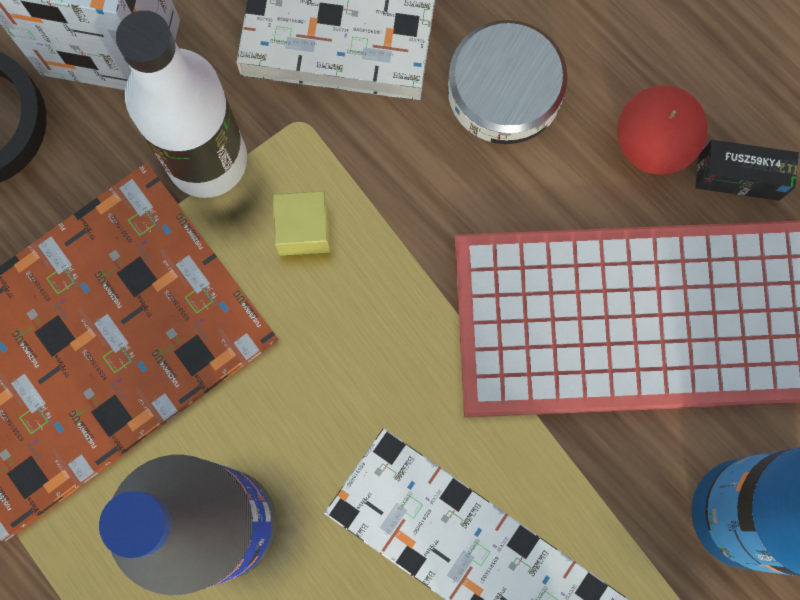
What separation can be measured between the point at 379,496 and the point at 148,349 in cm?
20.0

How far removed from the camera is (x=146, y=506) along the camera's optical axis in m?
0.565

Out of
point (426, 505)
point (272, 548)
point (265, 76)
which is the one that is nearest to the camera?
point (426, 505)

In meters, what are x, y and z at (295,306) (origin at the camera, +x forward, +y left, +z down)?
(0.887, 0.075, 0.005)

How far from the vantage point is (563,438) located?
87.1cm

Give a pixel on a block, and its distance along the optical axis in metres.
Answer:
[301, 223], 0.860 metres

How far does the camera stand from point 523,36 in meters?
0.887

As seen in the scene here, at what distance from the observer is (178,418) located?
872mm

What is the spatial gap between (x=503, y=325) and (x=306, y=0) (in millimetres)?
277

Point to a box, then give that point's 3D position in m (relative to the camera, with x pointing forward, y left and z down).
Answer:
(747, 170), at (0.867, -0.244, -0.091)

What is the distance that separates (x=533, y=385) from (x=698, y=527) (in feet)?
0.486

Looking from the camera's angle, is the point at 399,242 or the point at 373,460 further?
the point at 399,242

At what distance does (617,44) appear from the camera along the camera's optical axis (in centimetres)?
92.4

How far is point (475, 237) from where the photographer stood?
0.882 meters

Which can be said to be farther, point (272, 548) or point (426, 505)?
point (272, 548)

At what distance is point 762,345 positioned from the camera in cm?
86.6

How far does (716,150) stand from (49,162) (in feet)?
1.578

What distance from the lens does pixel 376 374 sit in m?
0.878

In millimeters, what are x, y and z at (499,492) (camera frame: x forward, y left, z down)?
(864, -70, 135)
